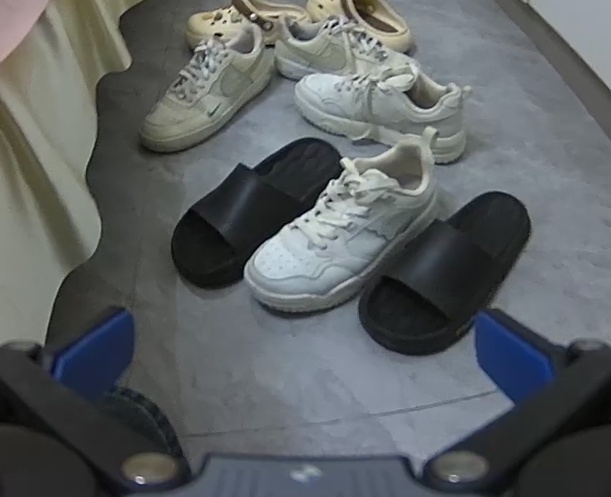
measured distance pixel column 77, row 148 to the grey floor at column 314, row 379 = 39 cm
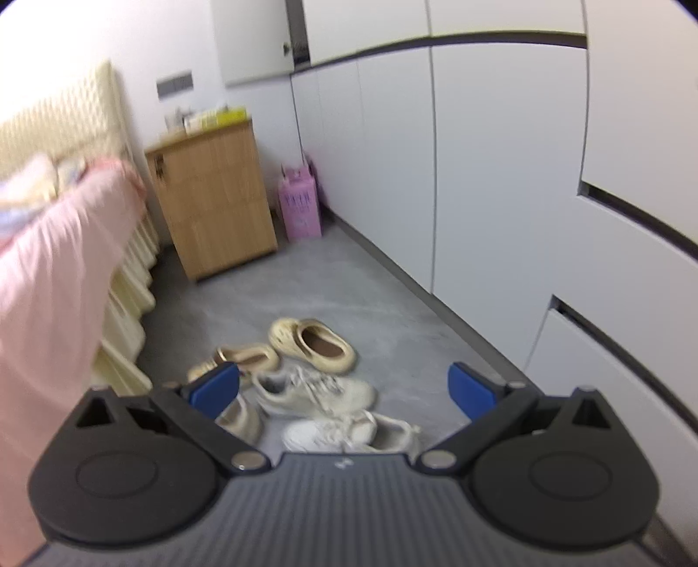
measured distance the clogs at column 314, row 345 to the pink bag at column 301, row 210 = 73 cm
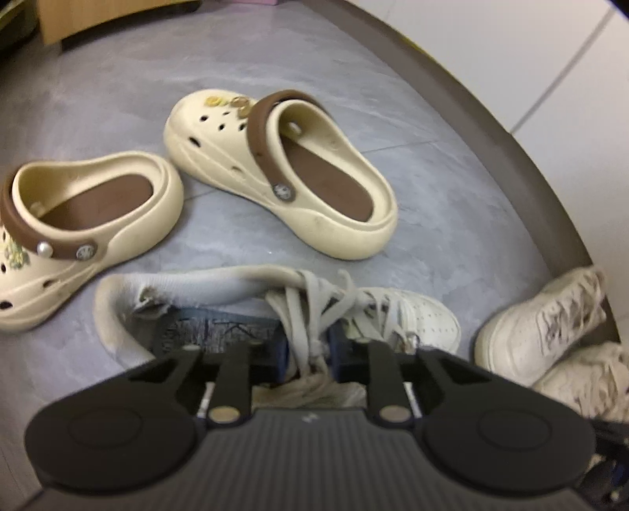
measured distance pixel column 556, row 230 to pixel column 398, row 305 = 38 cm
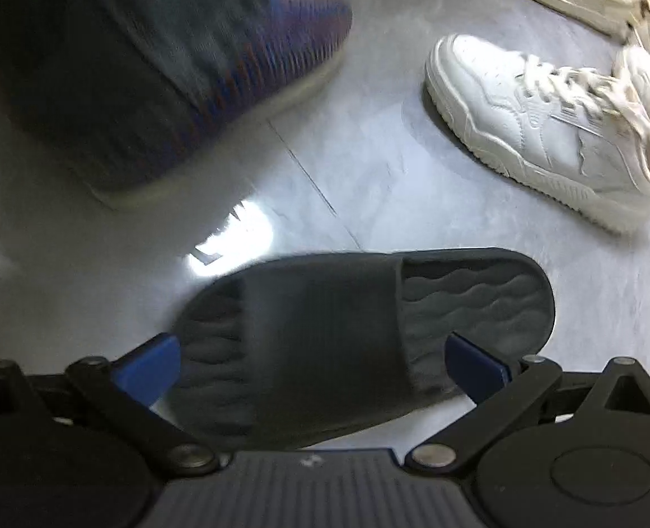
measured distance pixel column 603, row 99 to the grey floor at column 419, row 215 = 19 cm
